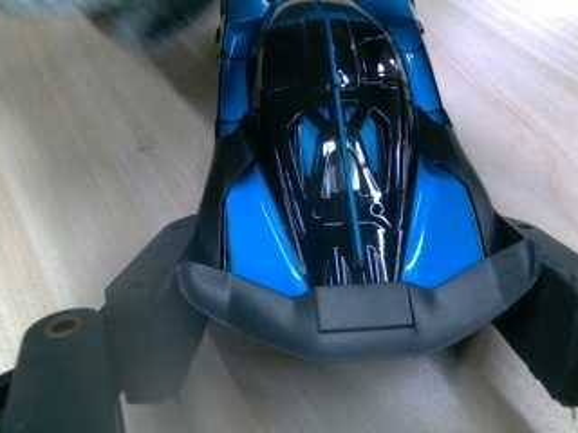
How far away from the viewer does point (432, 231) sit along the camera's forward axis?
7.3 cm

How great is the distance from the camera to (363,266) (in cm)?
7.0

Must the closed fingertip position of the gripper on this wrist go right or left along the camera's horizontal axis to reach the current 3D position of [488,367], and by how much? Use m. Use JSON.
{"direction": "right", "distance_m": 0.034}

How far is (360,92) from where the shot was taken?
82mm

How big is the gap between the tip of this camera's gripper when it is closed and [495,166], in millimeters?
58

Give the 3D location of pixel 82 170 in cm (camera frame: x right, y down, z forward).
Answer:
(-6.8, -1.5, 13.3)

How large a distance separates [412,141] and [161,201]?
80 mm

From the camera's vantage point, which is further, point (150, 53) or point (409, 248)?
point (150, 53)

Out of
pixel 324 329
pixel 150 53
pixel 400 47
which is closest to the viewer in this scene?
pixel 324 329

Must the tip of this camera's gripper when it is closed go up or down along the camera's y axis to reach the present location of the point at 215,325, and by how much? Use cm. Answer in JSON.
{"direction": "down", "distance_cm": 2.1}

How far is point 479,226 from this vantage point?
0.243 ft

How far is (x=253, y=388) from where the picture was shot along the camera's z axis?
0.096 metres

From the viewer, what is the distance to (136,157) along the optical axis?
0.134m

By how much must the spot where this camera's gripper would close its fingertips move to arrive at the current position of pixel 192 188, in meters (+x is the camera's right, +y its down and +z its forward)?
(-0.045, -0.015, 0.015)

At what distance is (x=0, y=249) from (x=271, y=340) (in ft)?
0.334

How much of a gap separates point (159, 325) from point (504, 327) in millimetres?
73

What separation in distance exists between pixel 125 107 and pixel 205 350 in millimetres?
95

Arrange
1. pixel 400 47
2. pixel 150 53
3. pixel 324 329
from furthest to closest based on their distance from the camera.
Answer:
pixel 150 53 > pixel 400 47 > pixel 324 329

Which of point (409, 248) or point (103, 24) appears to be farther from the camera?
point (103, 24)

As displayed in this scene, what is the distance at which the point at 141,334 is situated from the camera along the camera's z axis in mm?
65

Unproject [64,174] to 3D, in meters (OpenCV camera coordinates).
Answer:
(-0.074, -0.014, 0.133)

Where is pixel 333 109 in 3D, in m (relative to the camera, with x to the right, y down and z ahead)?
(0.009, -0.022, 0.081)

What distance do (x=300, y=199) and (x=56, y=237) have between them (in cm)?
8.5

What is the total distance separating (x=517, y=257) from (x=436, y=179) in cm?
2.1

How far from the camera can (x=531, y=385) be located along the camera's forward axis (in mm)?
91

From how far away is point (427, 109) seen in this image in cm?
9.0
